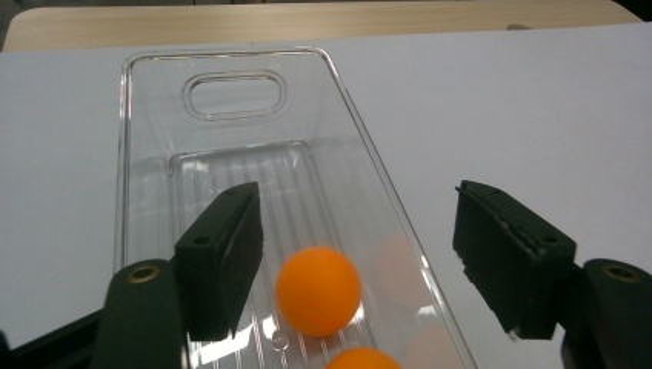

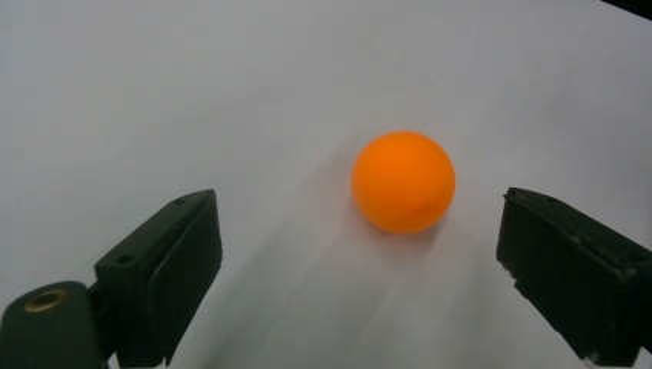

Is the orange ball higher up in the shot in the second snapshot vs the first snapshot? yes
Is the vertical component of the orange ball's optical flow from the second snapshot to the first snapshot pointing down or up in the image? down
